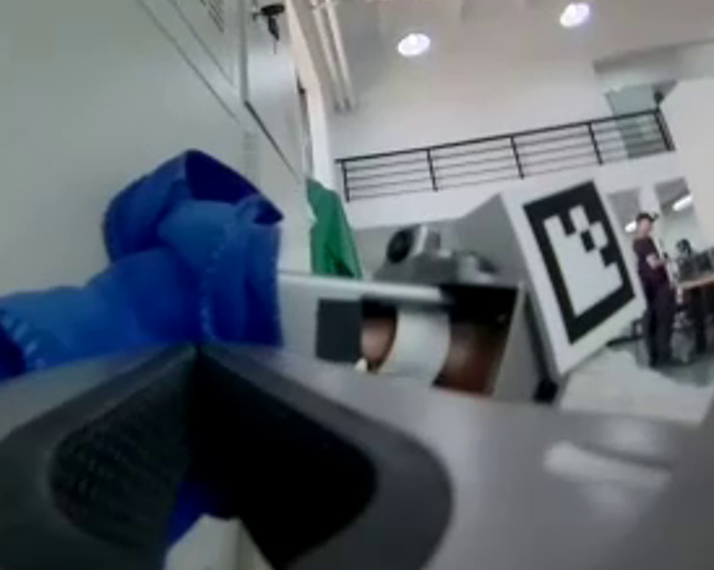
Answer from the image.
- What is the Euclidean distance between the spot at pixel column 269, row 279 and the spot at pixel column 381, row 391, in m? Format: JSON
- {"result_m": 0.041}
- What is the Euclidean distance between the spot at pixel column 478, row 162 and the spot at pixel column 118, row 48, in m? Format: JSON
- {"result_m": 6.751}
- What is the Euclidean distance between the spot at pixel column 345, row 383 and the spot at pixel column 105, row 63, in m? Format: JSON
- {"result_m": 0.146}
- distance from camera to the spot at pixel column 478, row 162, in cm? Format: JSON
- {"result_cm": 633.3}
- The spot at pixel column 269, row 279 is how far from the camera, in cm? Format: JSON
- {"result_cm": 11.1}
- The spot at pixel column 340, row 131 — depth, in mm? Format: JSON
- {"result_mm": 6389}
